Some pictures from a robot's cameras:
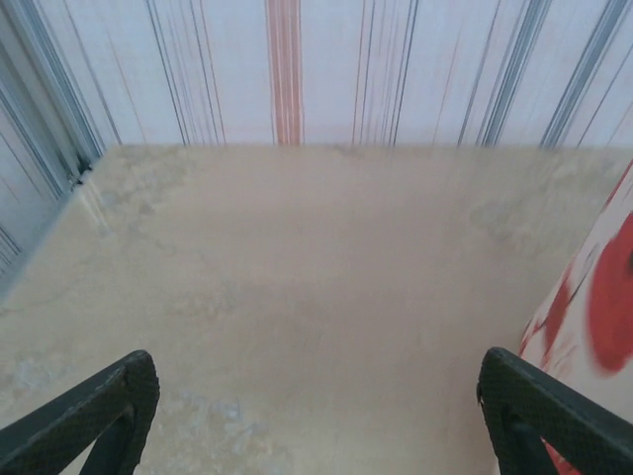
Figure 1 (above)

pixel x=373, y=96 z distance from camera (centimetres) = 47.4
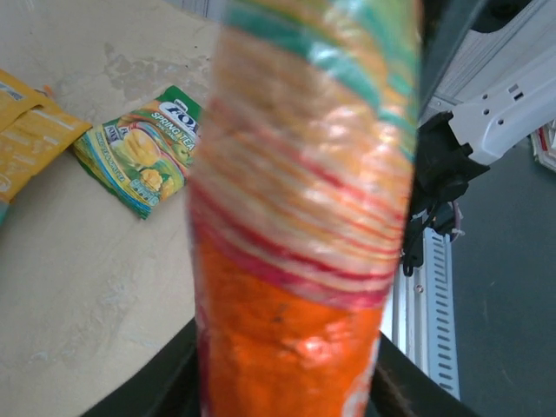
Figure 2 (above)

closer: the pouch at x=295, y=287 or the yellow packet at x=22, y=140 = pouch
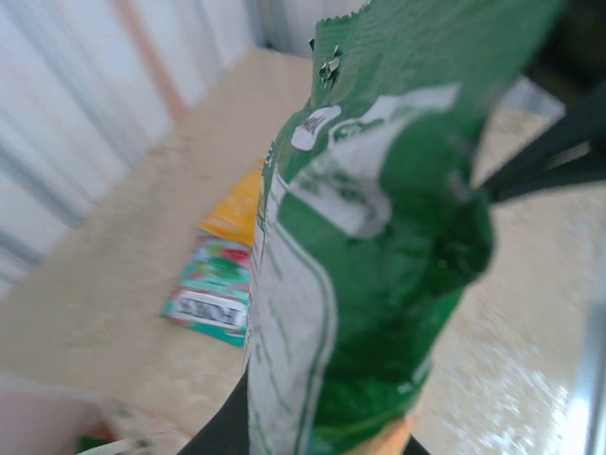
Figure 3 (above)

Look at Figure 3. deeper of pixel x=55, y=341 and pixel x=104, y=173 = pixel x=104, y=173
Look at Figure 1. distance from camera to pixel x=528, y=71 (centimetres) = 45.0
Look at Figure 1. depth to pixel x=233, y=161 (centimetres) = 49.3
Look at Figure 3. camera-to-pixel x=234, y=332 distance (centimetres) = 44.7
